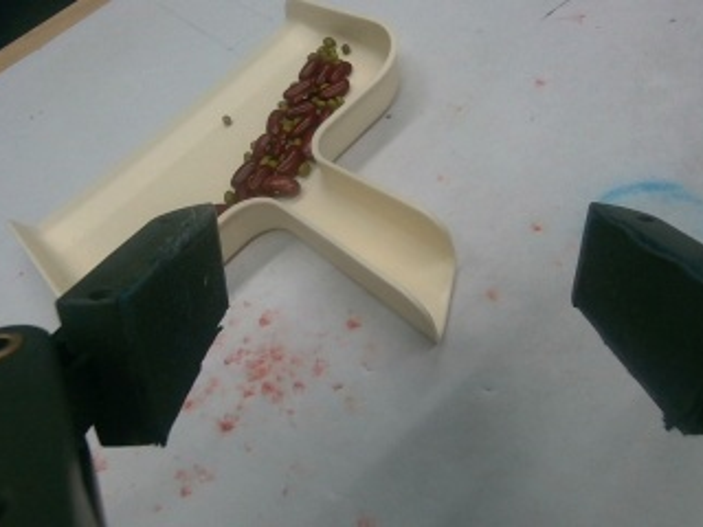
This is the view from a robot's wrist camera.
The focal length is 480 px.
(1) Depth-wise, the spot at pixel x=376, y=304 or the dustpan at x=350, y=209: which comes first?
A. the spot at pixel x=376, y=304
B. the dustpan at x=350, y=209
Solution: A
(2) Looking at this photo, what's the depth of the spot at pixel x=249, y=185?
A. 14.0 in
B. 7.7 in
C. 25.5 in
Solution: B
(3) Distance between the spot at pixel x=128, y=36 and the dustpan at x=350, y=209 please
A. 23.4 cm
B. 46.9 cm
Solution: A
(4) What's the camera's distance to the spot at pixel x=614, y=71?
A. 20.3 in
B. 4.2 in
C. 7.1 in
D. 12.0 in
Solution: C
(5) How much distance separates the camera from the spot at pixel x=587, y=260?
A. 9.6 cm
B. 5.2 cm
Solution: A
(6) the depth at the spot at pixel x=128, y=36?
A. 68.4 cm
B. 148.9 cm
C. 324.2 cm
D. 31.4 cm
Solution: D
